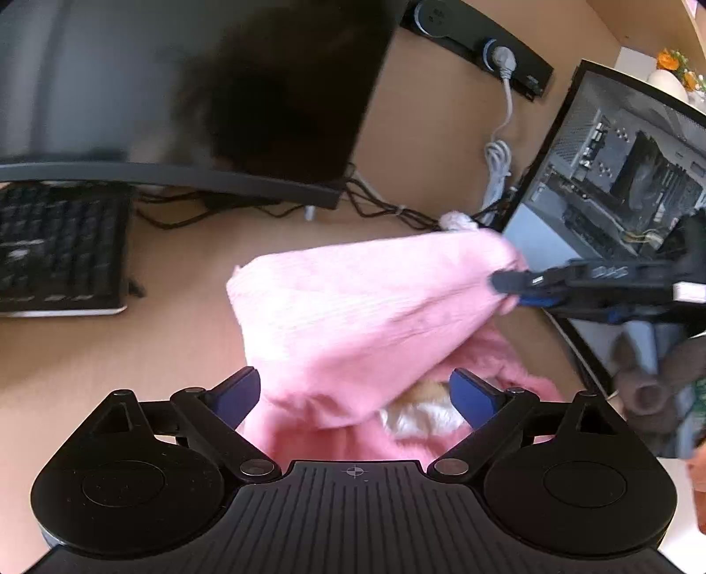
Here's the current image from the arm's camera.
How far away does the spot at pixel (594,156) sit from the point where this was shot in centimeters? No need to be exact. 38 centimeters.
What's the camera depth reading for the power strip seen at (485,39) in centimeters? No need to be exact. 35 centimeters.
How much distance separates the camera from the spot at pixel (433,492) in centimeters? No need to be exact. 5 centimeters.
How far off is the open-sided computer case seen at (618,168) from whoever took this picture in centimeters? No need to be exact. 34 centimeters.
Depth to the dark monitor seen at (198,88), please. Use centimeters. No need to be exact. 16 centimeters.
